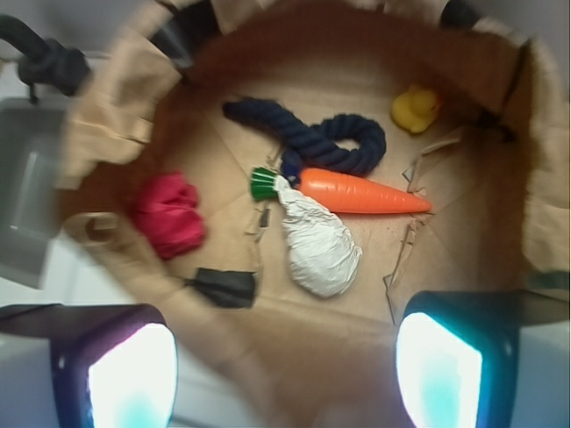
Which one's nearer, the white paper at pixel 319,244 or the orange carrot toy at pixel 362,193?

the white paper

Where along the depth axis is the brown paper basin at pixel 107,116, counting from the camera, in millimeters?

~141 millimeters

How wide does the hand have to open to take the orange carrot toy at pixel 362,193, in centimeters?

~2.4 centimeters

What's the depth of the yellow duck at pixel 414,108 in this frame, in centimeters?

~21.4 centimeters

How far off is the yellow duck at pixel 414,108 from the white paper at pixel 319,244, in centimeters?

~13.0 centimeters

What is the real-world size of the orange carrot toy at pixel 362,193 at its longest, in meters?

~0.096 meters

